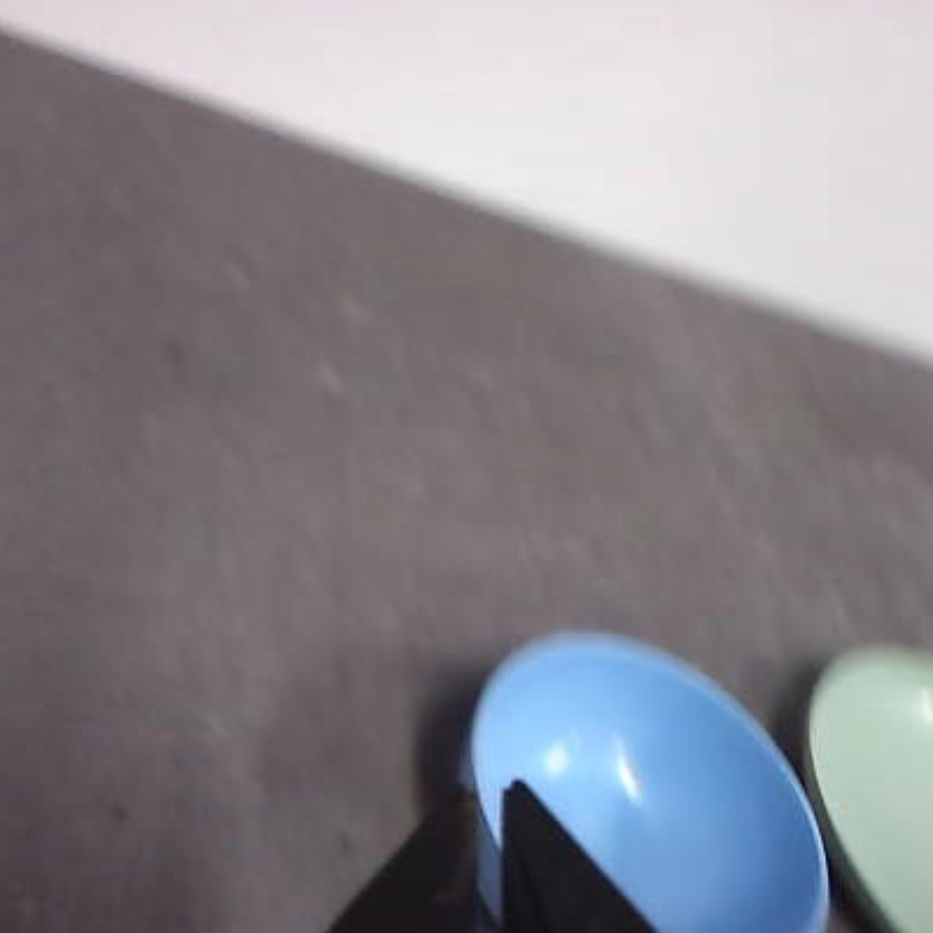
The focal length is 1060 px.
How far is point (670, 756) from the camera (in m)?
0.414
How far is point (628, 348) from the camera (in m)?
0.693
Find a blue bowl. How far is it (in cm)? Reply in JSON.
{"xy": [647, 759], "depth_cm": 41.5}
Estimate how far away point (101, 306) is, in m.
0.491
